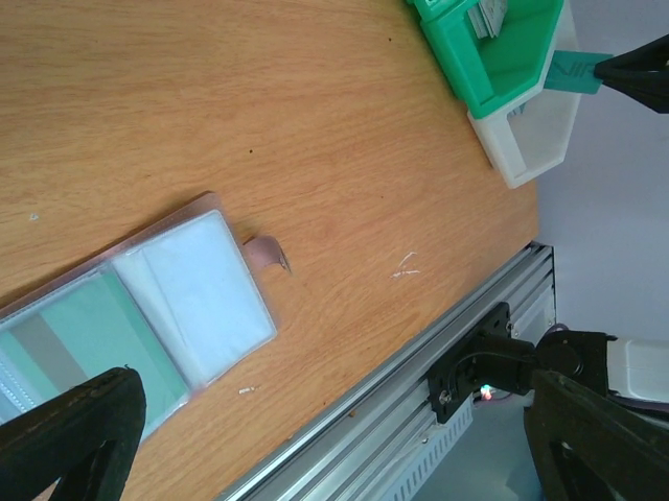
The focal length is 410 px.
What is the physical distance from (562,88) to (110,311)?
48.9 centimetres

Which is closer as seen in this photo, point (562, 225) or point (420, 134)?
point (420, 134)

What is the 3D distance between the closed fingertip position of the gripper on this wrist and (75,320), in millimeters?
157

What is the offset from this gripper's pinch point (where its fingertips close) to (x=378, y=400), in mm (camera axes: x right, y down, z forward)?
(45, 111, 292)

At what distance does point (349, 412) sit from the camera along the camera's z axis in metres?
0.365

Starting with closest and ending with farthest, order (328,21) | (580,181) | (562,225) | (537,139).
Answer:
1. (328,21)
2. (537,139)
3. (580,181)
4. (562,225)

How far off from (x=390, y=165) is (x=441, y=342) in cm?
21.5

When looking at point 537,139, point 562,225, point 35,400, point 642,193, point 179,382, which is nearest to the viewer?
point 35,400

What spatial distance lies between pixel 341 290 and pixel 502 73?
0.294 m

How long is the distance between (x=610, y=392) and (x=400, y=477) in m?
0.220

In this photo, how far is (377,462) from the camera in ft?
1.271

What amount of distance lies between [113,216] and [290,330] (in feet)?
0.478

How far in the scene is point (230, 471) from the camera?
274 mm

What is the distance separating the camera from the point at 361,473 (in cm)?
37.1

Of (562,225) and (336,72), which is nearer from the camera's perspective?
(336,72)

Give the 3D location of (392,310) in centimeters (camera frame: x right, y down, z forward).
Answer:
(5.9, 6.1, 39.3)

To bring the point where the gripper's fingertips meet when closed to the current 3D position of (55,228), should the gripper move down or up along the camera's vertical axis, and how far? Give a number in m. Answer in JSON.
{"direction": "up", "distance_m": 0.043}

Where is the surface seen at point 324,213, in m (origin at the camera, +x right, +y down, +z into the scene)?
(-0.005, -0.027, 0.320)

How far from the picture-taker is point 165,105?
0.228 m

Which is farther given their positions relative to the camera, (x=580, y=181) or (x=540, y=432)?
(x=580, y=181)

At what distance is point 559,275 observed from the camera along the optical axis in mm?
717

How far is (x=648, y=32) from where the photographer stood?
52.8cm

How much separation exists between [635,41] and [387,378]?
1.806 ft

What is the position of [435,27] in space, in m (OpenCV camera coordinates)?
(0.092, -0.194, 0.358)

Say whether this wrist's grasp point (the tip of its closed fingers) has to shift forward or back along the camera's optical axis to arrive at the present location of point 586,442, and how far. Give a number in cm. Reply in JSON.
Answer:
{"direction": "back", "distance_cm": 2.4}

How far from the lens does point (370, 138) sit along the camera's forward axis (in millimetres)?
353

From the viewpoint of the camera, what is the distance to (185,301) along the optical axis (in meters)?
0.228
